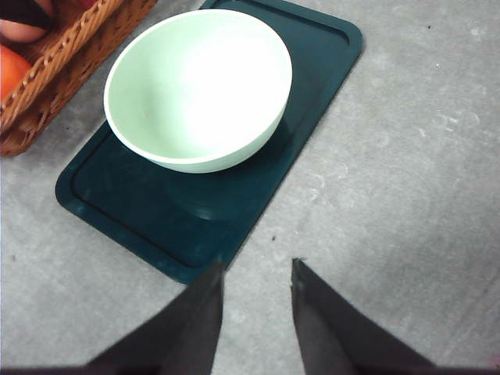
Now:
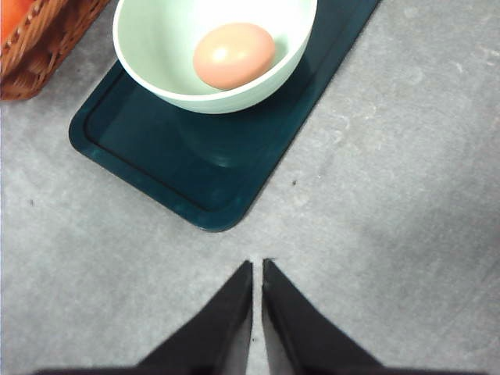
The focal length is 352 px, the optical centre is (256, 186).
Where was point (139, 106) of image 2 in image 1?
[126, 163]
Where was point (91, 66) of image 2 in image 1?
[80, 124]
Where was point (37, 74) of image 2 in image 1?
[27, 132]
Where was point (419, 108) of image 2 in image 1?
[387, 169]
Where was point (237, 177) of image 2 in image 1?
[219, 233]
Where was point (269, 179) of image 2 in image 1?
[250, 234]
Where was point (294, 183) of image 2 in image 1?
[273, 238]
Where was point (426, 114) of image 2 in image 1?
[394, 174]
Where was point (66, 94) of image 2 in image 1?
[54, 150]
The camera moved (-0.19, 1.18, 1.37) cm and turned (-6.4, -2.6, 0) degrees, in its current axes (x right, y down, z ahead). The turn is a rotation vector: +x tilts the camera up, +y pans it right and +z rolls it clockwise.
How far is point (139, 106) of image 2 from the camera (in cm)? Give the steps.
Match in image 1: (126, 163)
Lens distortion: small
Corrected for the turn = (126, 163) rotated by (6.4, 2.6, 0) degrees = (142, 124)
Disparity in y = 124 - 106 = 18 px
Pixels from centre = 124 - 186 = -62 px
Depth = (focal length · move down - pixels from centre · move ahead) / disparity = (352 · 1.18 - (-62) · 1.37) / 18 = (415.36 - (-84.94)) / 18 = 500.3 / 18 = 27.8 cm
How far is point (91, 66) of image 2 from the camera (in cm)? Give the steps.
Match in image 1: (80, 124)
Lens distortion: small
Corrected for the turn = (80, 124) rotated by (6.4, 2.6, 0) degrees = (95, 84)
Disparity in y = 84 - 66 = 18 px
Pixels from centre = 84 - 186 = -102 px
Depth = (focal length · move down - pixels from centre · move ahead) / disparity = (352 · 1.18 - (-102) · 1.37) / 18 = (415.36 - (-139.74)) / 18 = 555.1 / 18 = 30.8 cm
